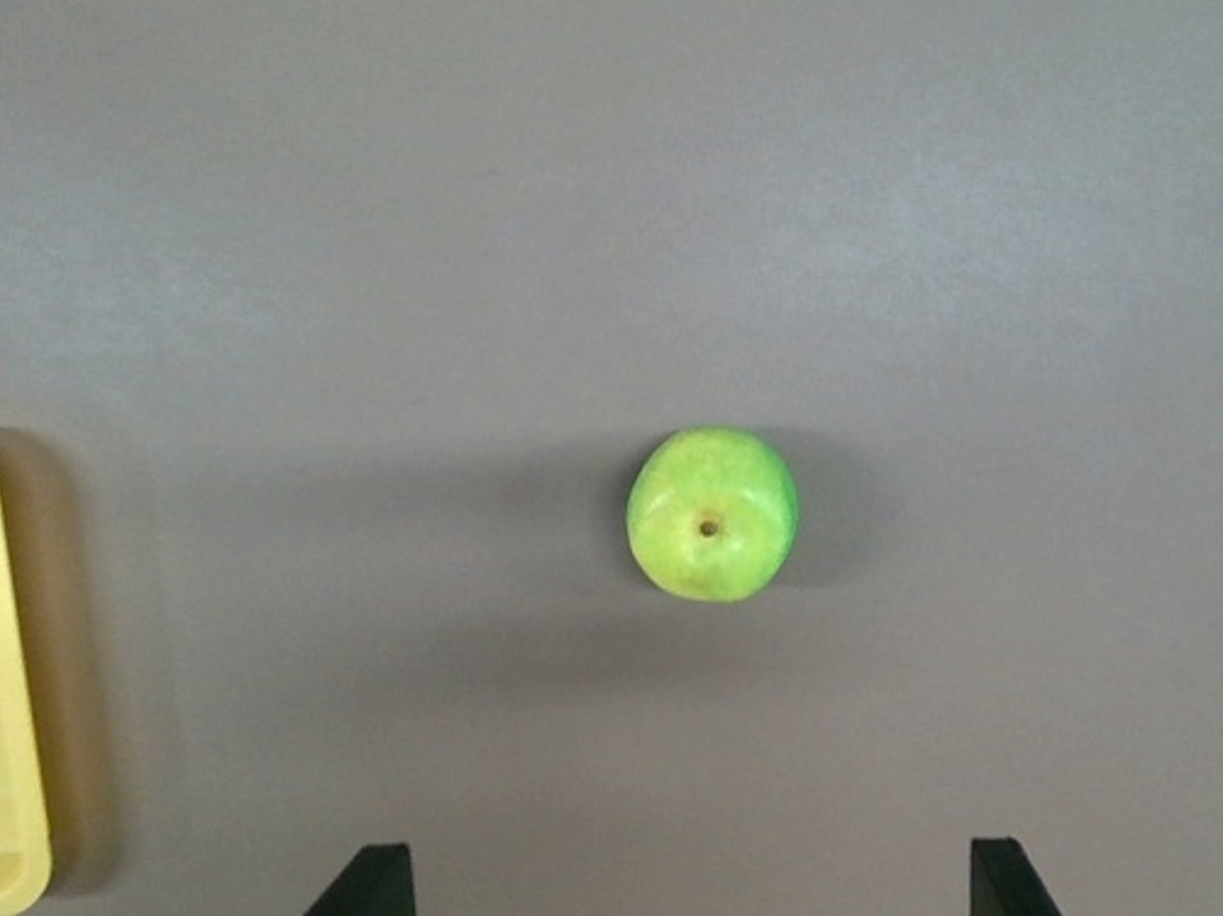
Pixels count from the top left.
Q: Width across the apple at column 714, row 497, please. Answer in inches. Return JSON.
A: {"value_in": 3.0}
